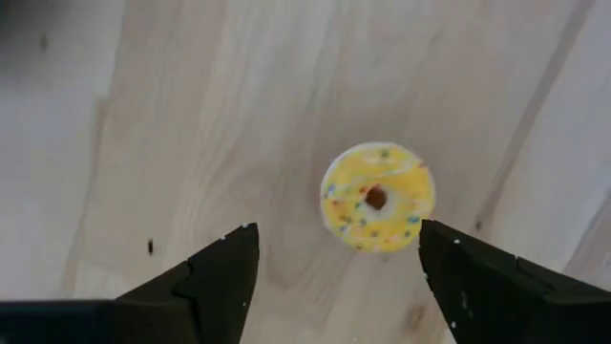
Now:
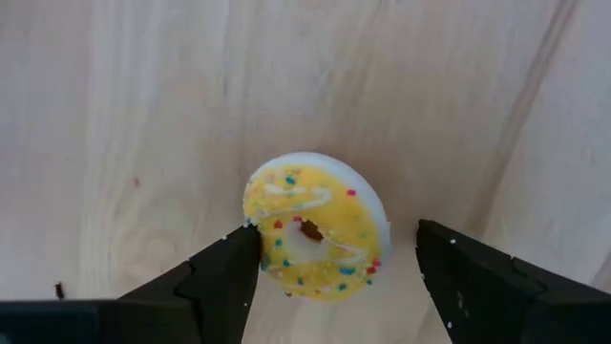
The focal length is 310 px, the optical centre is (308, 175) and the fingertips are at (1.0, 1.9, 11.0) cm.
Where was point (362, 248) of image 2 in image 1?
[427, 203]
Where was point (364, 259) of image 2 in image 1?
[427, 211]
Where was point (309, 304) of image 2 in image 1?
[360, 262]
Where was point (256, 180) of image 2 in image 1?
[349, 155]
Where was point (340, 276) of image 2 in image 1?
[407, 225]
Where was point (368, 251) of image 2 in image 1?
[430, 206]
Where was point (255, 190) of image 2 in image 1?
[351, 161]
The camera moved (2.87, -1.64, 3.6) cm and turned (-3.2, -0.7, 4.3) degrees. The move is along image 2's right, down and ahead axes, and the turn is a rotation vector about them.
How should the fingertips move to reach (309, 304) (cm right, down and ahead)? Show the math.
Same point in image 1: (360, 262)
Lens distortion: small
With the camera's turn undone = (360, 262) rotated by (3.2, 0.7, -4.3) degrees = (369, 240)
Disparity in y = 240 - 304 = -64 px
Pixels from centre = 240 - 175 = 65 px
Depth = (focal length * move down - pixels from centre * move ahead) / disparity = (310 * (-1.64) - 65 * 3.6) / (-64) = (-508.4 - 234) / (-64) = -742.4 / (-64) = 11.6 cm
Right of the camera = (x - centre x) * depth / focal length = (309 - 308) * 11.6 / 310 = 0.0 cm
Down from the camera = (y - centre y) * depth / focal length = (304 - 175) * 11.6 / 310 = 4.8 cm
Offset = (right, down, depth) - fingertips = (0.0, 4.8, 11.6) - (1.0, 1.9, 11.0) = (-1.0, 2.9, 0.6) cm
Between the fingers? no
